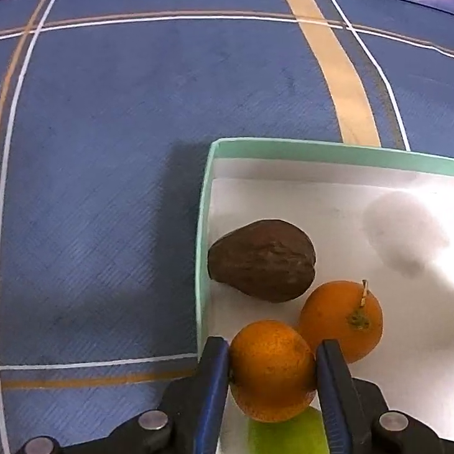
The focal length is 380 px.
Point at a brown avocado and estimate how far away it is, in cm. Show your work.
Pixel: (262, 259)
Edge pixels: (221, 237), (313, 280)
Size in the image = √((313 − 221)² + (280 − 237)²) = 102 px
Real size ≈ 4.2 cm
Distance = focal length × real size ÷ size in the image = 380 × 4.2 ÷ 102 = 15.6 cm
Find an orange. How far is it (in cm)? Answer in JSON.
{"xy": [271, 367], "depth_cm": 11.2}
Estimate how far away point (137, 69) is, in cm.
20.3
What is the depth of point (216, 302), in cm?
16.4
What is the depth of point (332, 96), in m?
0.22
